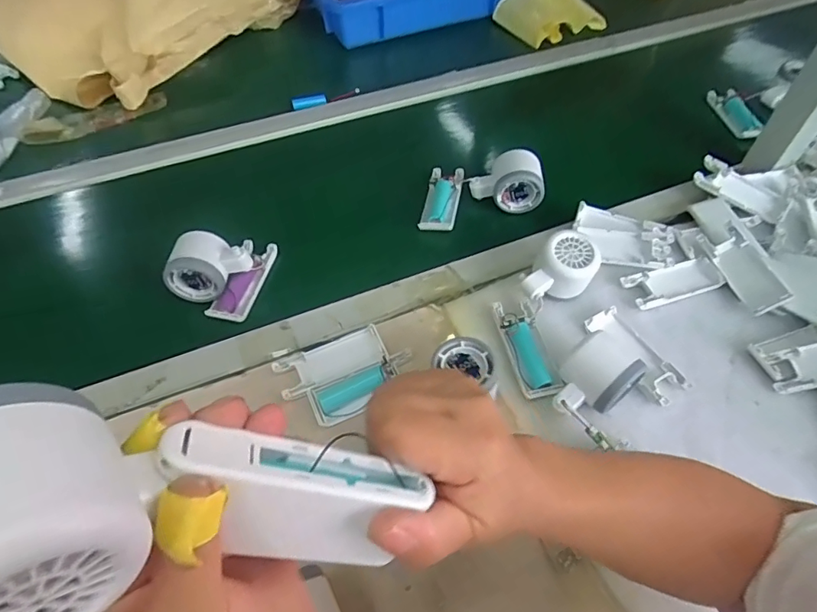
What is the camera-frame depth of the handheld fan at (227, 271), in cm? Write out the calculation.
Edge pixels: (165, 265), (263, 284)
True size across the view: about 10.6 cm
Size in the image = sqrt((263 - 165)^2 + (284 - 265)^2) = 100 px
Focal length: about 510 px
Depth = focal length * true size / size in the image = 510 * 10.6 / 100 = 54.1 cm
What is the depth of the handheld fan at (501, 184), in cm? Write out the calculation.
Edge pixels: (423, 209), (544, 180)
True size across the view: about 15.1 cm
Size in the image = sqrt((544 - 423)^2 + (209 - 180)^2) = 124 px
Depth = focal length * true size / size in the image = 510 * 15.1 / 124 = 62.1 cm
